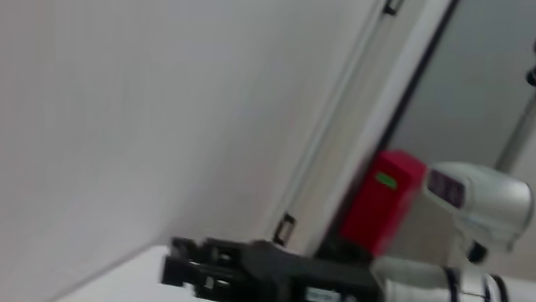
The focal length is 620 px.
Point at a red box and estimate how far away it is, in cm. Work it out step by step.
Pixel: (383, 194)
Endpoints: (357, 245), (407, 153)
Apparent size = sqrt((407 - 357)^2 + (245 - 153)^2) = 105 px
True size ≈ 44.9 cm
Depth = focal length * true size / apparent size = 620 * 44.9 / 105 = 265.1 cm
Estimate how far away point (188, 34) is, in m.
0.589
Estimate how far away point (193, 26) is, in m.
0.592
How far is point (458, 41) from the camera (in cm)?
246.8
